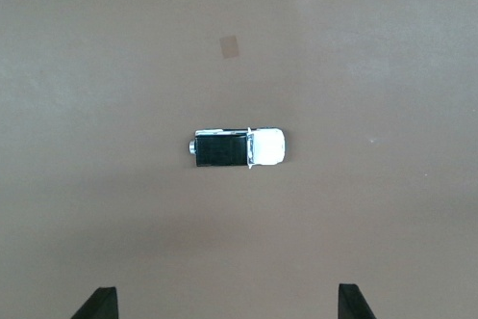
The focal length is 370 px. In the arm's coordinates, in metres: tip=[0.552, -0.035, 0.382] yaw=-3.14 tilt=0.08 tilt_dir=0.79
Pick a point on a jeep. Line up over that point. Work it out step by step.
Jeep: pixel (237, 147)
Where the gripper would land: (261, 158)
Offset right in the image ≈ -0.032 m
Offset up in the image ≈ 0.017 m
Image right, in the arm's axes = (cos(yaw), sin(yaw)) = (cos(-3.14), sin(-3.14)) = (-1.000, -0.002)
Image up, in the arm's axes = (-sin(yaw), cos(yaw)) = (0.002, -1.000)
Move = offset right · image right + offset up · image up = -0.032 · (-1.000, -0.002) + 0.017 · (0.002, -1.000) = (0.032, -0.017) m
Goal = tip + move = (0.552, -0.035) + (0.032, -0.017) = (0.584, -0.052) m
Distance to move = √(0.032² + (-0.017)²) = 0.036 m
Lined up already (within 0.02 m)? 0.036 ≥ 0.02, so no
